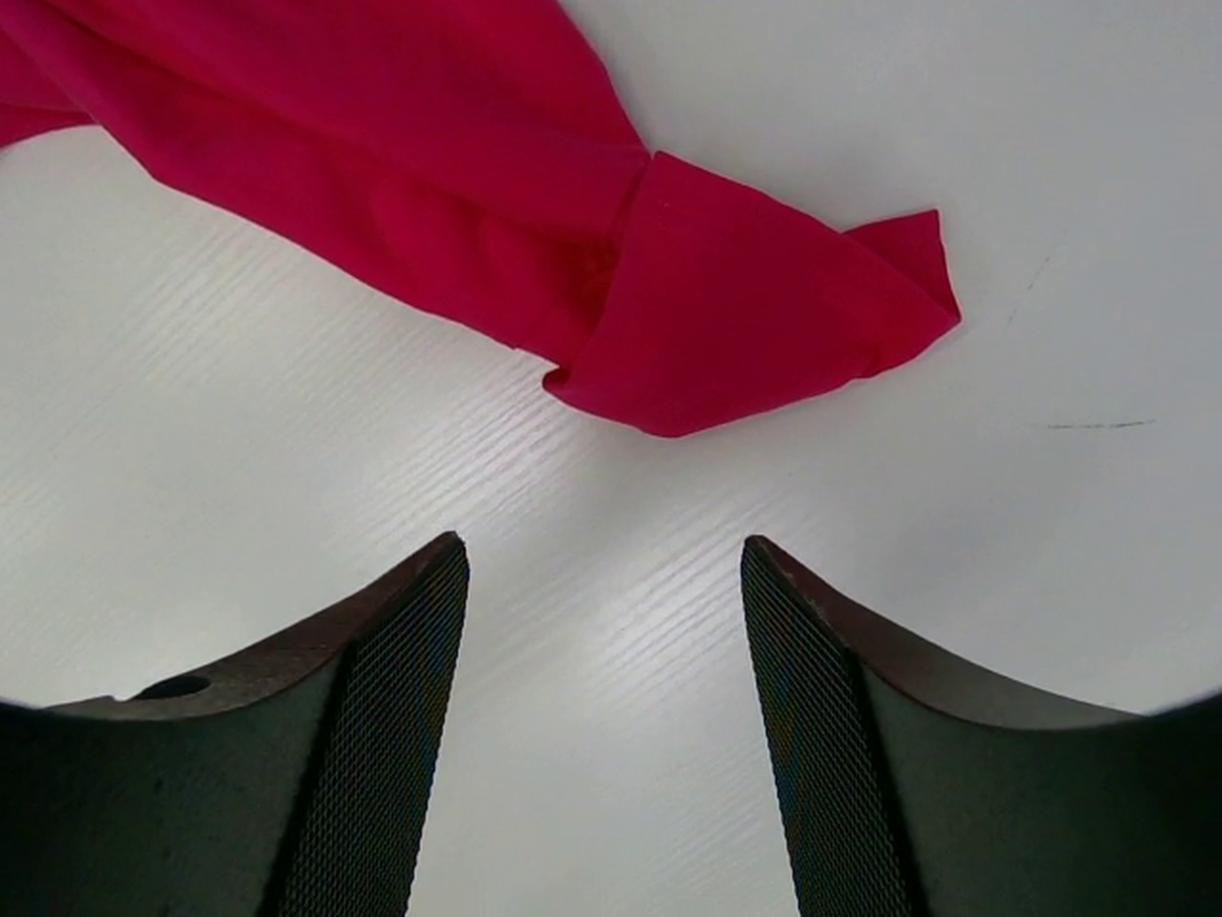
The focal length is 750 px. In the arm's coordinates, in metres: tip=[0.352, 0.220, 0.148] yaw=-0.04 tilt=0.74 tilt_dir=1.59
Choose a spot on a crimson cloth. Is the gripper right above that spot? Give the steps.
Crimson cloth: pixel (447, 148)
Going straight down, the gripper lands at: (624, 459)
Gap right in the image ≈ -0.053 m
Gap up in the image ≈ 0.100 m
Image right, in the arm's axes = (cos(yaw), sin(yaw)) = (cos(-0.04), sin(-0.04)) = (0.999, -0.040)
Image up, in the arm's axes = (-sin(yaw), cos(yaw)) = (0.040, 0.999)
Move = gap right × image right + gap up × image up = -0.053 × (0.999, -0.040) + 0.100 × (0.040, 0.999) = (-0.049, 0.102) m
Goal = tip + move = (0.352, 0.220) + (-0.049, 0.102) = (0.303, 0.322) m
Length of the move = √((-0.049)² + 0.102²) = 0.113 m
Lined up (within 0.02 m)? 0.113 ≥ 0.02, so no
